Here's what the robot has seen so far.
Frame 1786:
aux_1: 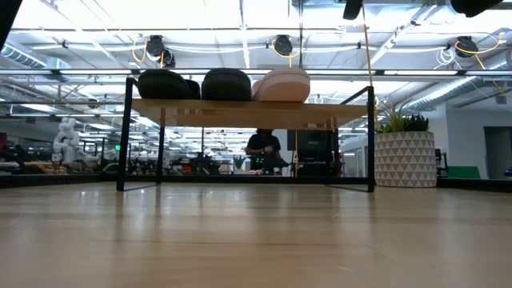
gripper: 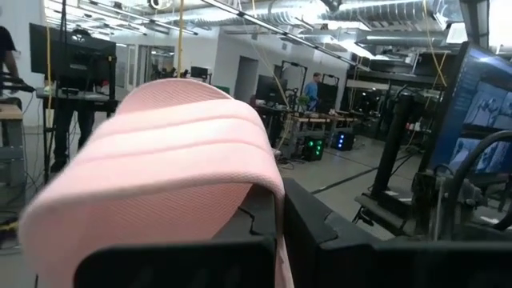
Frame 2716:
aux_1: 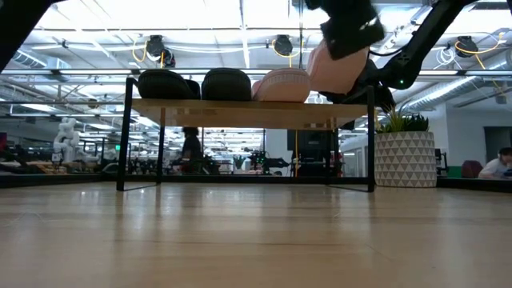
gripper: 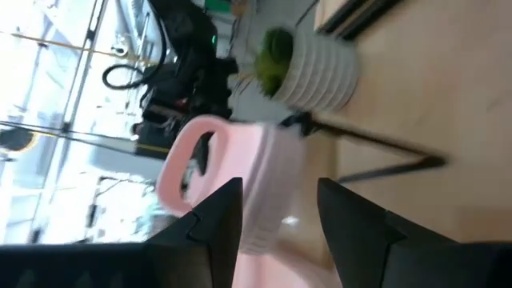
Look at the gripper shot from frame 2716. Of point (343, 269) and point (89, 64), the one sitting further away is point (89, 64).
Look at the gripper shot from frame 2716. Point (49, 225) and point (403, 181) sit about 3.8m from each other.
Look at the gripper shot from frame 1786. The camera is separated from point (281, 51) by 5.4m.
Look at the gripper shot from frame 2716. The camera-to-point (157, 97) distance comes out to 0.3m.
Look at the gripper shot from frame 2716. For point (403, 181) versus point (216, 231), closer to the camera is point (216, 231).
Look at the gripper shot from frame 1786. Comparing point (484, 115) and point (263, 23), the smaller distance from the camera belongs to point (484, 115).
